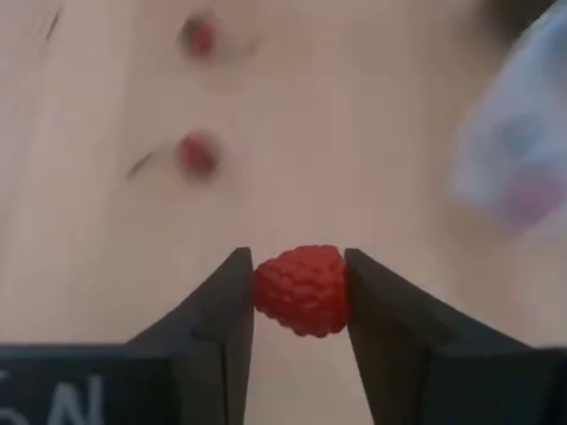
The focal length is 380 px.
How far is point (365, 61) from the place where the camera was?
0.266 meters

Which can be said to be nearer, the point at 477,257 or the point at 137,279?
the point at 137,279

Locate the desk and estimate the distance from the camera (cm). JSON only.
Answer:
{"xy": [91, 260], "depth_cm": 19.0}

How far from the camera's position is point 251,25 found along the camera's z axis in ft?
0.849

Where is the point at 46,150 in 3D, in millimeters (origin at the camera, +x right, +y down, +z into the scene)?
(-130, -34, 204)

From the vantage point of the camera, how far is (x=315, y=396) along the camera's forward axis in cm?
19.0

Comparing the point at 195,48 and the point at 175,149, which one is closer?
the point at 175,149

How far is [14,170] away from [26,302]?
7.2cm

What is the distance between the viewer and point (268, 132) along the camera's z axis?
0.234 metres

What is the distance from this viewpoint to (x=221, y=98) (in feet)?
0.772

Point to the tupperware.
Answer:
(556, 149)

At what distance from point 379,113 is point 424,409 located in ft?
0.712

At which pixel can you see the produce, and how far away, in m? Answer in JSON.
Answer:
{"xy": [194, 154], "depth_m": 0.212}

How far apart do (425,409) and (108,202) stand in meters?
0.185

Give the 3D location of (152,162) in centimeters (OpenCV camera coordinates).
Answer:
(-7.4, -2.8, 21.3)

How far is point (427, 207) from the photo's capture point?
9.35 inches

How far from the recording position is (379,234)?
0.741 ft

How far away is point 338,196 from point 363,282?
0.145 m

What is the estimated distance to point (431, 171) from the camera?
24.7 cm

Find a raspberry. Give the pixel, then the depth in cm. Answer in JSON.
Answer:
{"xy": [300, 289], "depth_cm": 9.5}

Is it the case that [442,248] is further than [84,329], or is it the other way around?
[442,248]
